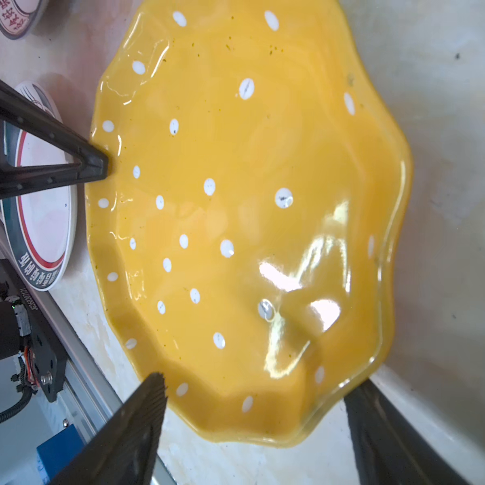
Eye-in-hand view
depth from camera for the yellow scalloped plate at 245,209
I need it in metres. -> 0.124 m.
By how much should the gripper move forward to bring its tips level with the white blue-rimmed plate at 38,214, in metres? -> 0.202 m.
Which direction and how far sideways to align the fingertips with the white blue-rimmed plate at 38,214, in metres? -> Left 0.224 m.
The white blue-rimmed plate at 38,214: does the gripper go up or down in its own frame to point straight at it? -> Down.
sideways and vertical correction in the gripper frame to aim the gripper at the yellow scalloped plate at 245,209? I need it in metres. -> Left 0.002 m; up 0.040 m.
